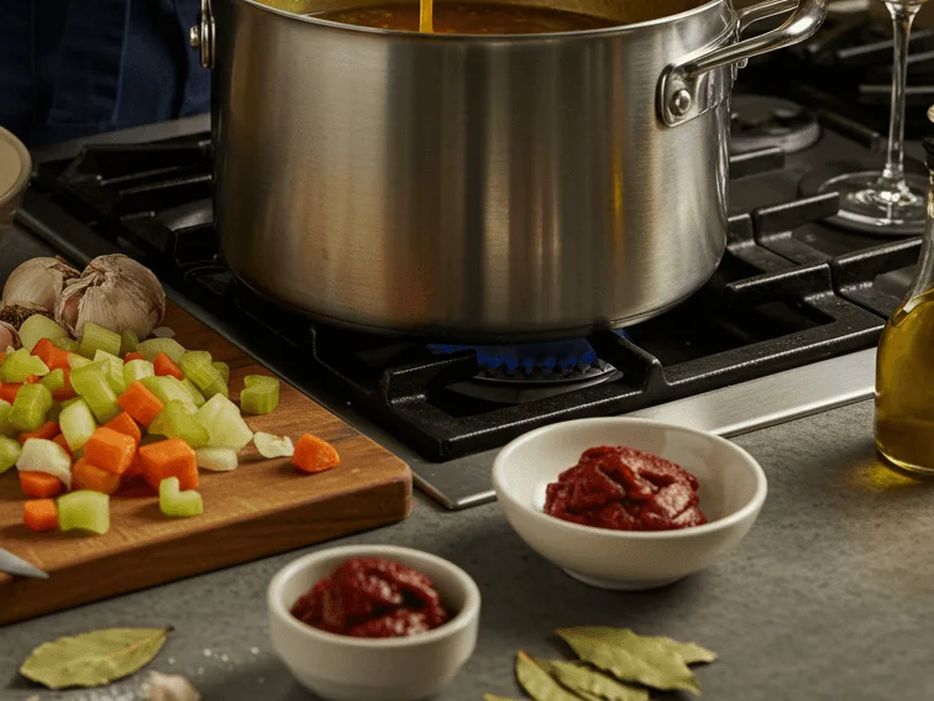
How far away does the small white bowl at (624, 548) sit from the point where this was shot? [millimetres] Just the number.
1095
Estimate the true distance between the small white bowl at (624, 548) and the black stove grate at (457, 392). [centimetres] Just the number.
18.5
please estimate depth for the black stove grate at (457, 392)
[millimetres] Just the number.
1267
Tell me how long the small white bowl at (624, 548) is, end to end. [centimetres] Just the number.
10.2
